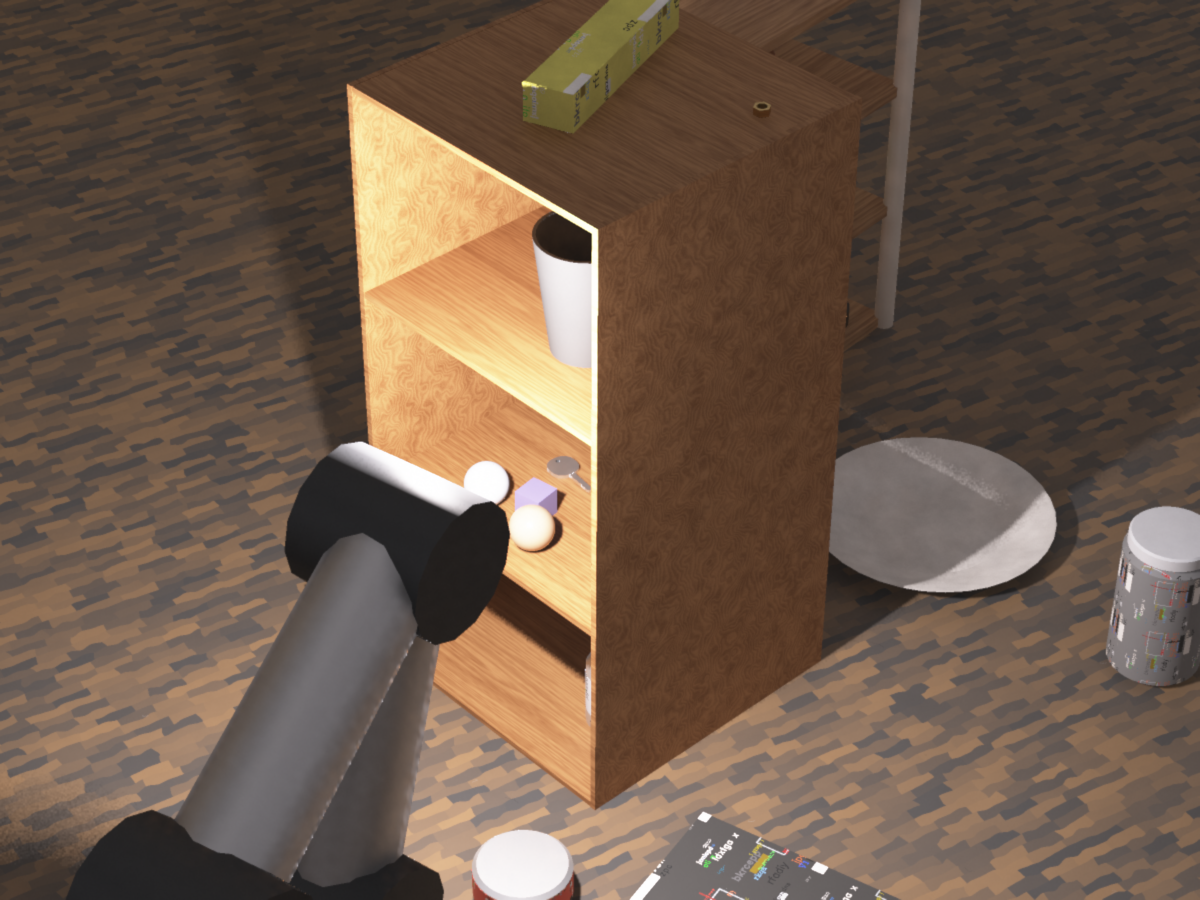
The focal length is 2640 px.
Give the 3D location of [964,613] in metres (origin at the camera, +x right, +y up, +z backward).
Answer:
(0.347, -0.156, -2.511)

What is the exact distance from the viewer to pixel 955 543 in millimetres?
2588

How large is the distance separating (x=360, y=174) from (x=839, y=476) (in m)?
0.704

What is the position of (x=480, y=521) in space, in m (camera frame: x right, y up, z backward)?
(-0.084, -0.050, -1.848)

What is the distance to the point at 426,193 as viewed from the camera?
7.292ft

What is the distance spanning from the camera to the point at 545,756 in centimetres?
234.5

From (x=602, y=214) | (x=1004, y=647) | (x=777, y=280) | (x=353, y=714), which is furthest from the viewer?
(x=1004, y=647)

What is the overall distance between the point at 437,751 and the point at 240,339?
0.687m

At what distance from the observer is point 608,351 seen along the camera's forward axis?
2.013 metres

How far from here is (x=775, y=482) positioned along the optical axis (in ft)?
7.421

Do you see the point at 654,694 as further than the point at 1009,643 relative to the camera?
No

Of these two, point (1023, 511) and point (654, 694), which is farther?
point (1023, 511)

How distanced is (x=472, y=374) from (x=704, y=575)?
0.295 metres

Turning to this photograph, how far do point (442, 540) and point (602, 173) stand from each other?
13.73 inches

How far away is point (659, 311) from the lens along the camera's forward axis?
2.036 meters

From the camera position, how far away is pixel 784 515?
7.533 feet

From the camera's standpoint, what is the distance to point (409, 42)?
3.402 metres
